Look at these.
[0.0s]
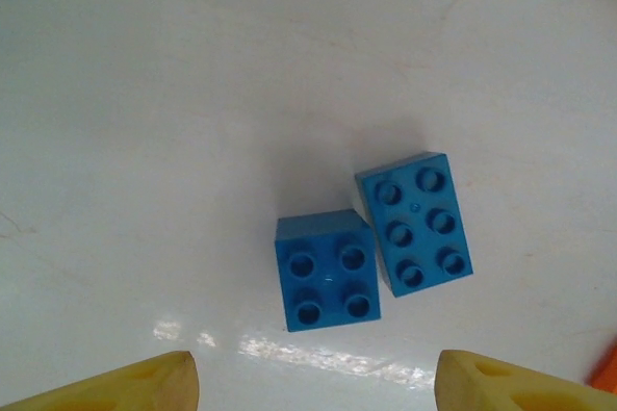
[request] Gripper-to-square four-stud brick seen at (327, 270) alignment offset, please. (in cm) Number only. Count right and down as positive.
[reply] [+0.4, -0.1]
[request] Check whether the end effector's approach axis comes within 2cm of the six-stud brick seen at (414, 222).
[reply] no
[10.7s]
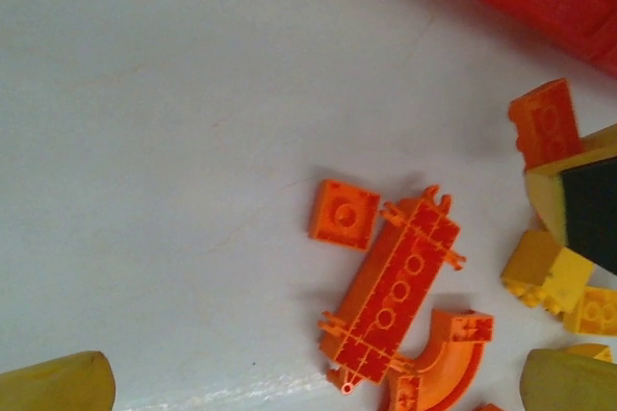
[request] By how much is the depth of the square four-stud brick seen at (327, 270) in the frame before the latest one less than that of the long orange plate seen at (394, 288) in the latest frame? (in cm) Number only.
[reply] 8.3
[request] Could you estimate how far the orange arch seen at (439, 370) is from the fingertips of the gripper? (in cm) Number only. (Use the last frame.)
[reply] 17.1
